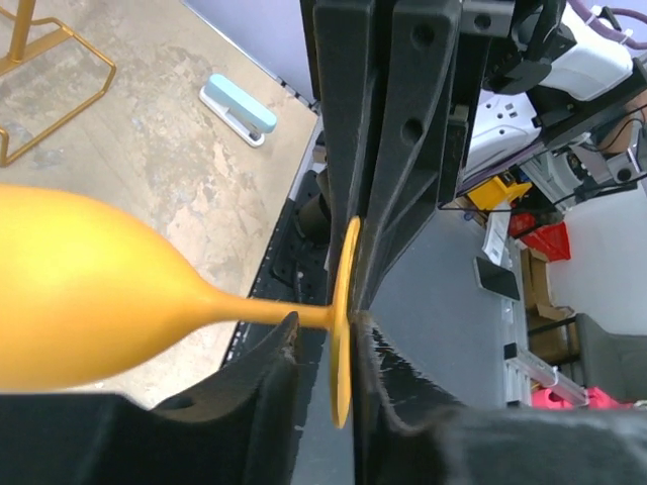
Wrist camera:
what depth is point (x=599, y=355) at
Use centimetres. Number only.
205.5
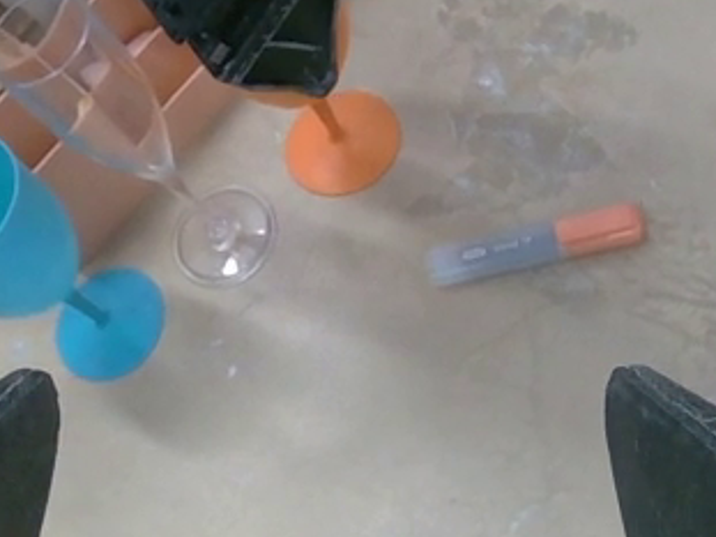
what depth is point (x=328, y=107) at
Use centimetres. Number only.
60.4
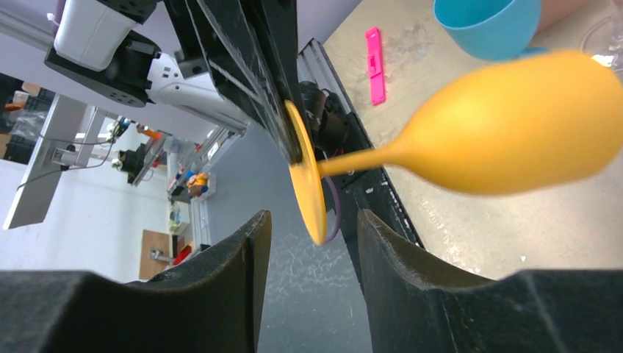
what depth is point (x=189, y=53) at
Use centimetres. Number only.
19.7
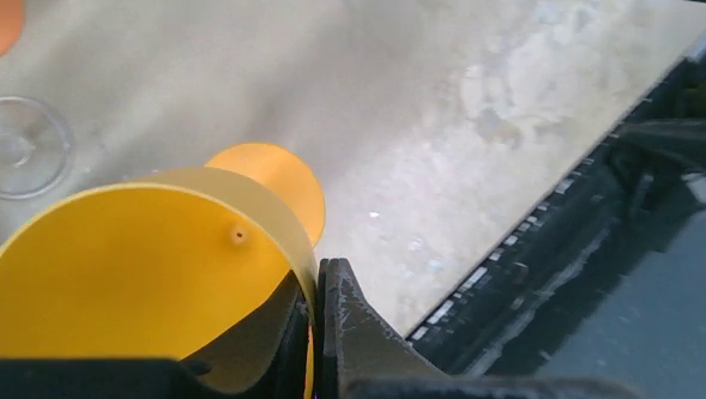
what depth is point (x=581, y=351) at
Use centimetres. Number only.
47.5
